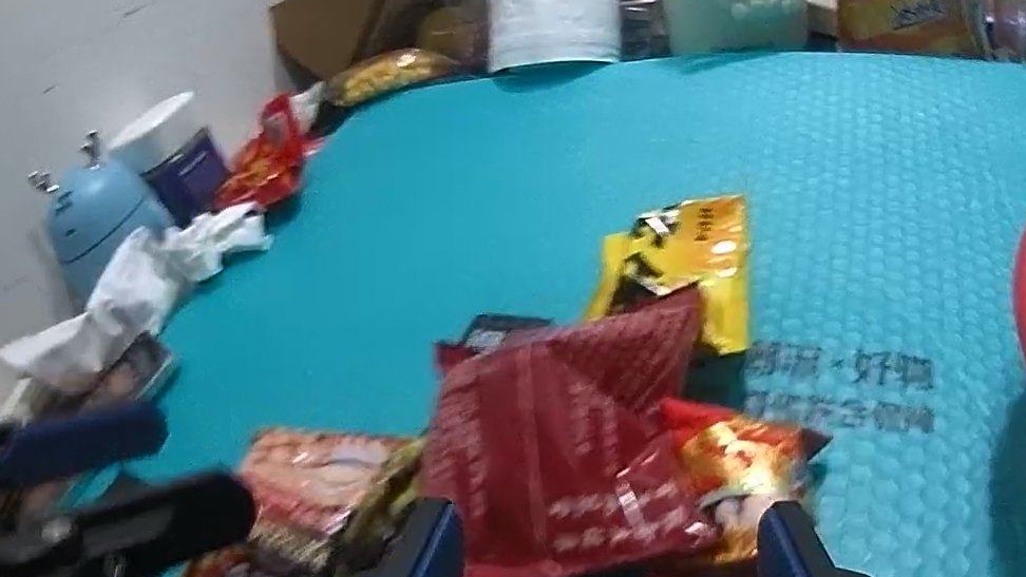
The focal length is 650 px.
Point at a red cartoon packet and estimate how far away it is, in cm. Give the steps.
Pixel: (551, 453)
Edge pixels: (549, 329), (598, 571)
Apparent size = √((598 − 549)² + (571 − 329)²) = 247 px
True size ≈ 6.7 cm
Depth = focal length × true size ÷ apparent size = 650 × 6.7 ÷ 247 = 17.6 cm
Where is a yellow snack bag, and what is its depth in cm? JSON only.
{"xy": [698, 238], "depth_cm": 22.8}
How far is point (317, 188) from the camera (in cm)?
39.7
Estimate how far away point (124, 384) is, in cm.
28.7
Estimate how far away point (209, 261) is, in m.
0.33
